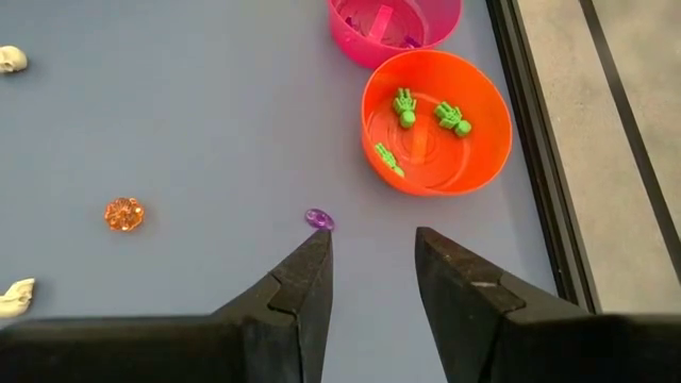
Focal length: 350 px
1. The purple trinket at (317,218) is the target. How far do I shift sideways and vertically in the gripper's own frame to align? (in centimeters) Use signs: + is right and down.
-2.7, 5.7
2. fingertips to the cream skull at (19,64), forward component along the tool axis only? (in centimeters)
17.3
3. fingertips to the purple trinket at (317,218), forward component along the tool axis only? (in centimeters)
14.4
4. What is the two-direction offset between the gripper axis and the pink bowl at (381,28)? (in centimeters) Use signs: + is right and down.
2.9, -8.4
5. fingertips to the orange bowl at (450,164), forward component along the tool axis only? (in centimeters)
18.7
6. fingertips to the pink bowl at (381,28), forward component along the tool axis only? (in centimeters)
25.9
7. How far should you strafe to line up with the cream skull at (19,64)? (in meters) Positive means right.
-0.246
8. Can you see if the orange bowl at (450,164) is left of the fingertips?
No.
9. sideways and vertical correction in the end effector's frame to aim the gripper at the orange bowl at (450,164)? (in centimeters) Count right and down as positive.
8.4, 2.7
